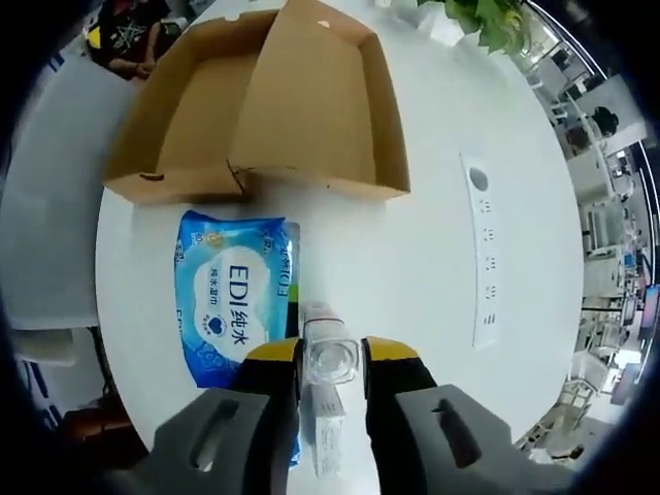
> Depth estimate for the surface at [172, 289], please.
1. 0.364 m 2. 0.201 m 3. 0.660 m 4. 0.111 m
2. 0.201 m
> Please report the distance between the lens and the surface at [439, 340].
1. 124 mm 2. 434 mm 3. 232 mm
3. 232 mm
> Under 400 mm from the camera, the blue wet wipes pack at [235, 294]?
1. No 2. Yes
2. Yes
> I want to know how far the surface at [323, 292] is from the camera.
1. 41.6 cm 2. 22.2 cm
2. 22.2 cm
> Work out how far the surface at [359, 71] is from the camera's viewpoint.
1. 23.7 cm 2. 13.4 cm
1. 23.7 cm
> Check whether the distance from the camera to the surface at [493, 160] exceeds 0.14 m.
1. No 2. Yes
2. Yes
